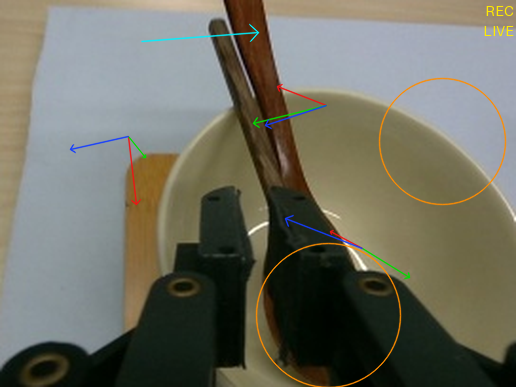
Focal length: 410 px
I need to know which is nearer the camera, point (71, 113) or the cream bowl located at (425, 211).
The cream bowl located at (425, 211) is the nearer one.
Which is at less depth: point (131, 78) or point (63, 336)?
Point (63, 336), it seems.
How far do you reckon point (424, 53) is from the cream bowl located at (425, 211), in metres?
It comes to 0.169 m.
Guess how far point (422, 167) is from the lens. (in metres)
0.167 m, roughly.
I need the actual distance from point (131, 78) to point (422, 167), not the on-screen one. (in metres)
roughly 0.162 m
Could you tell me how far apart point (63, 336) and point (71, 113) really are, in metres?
Close to 0.117 m.
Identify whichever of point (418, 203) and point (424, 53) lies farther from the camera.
Farther: point (424, 53)
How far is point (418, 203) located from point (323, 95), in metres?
Around 0.060 m, point to point.
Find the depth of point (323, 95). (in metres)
That's 0.158 m.
